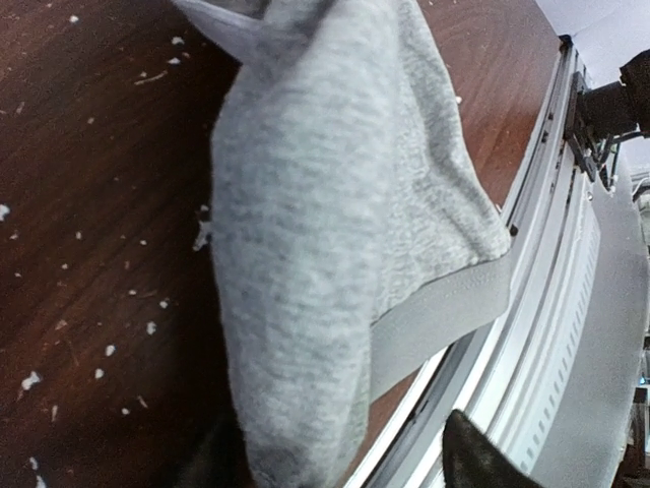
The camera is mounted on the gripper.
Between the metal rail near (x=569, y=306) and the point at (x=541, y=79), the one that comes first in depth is the metal rail near (x=569, y=306).
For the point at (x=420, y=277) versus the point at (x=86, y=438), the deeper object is the point at (x=420, y=277).
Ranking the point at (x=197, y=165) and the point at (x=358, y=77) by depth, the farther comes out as the point at (x=197, y=165).
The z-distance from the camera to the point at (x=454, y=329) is 144 millimetres.
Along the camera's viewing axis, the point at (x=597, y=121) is 293 millimetres out.
